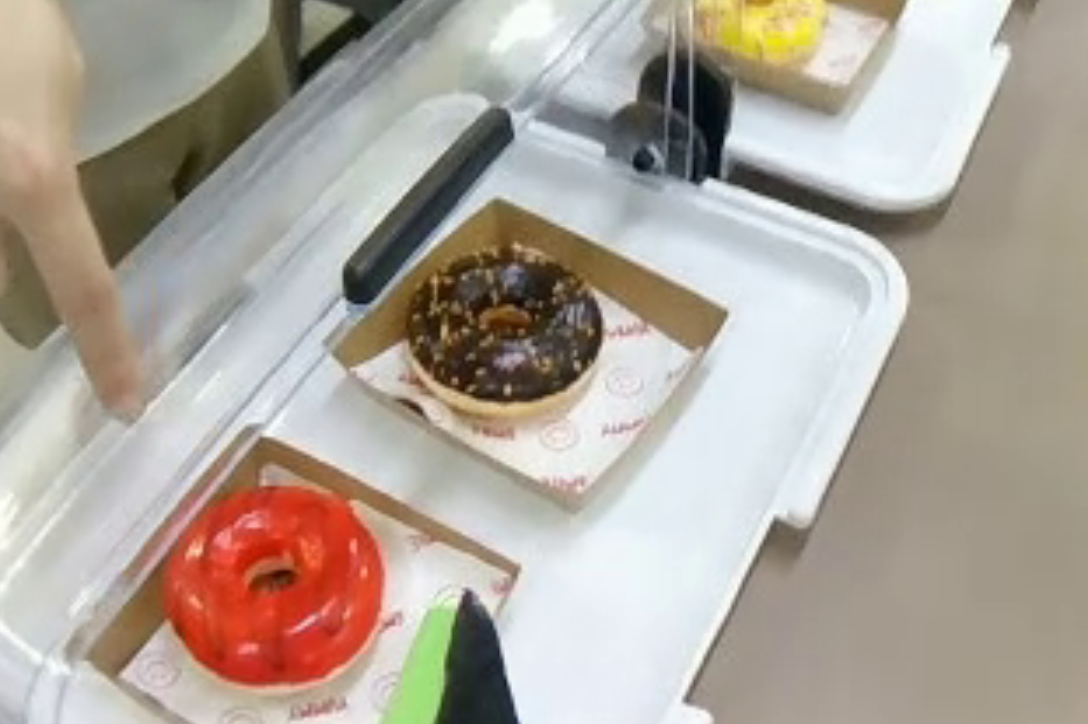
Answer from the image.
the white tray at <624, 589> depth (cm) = 52
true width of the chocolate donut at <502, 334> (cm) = 9
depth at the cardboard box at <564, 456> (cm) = 56
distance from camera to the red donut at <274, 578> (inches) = 18
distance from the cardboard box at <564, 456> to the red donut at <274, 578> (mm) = 143
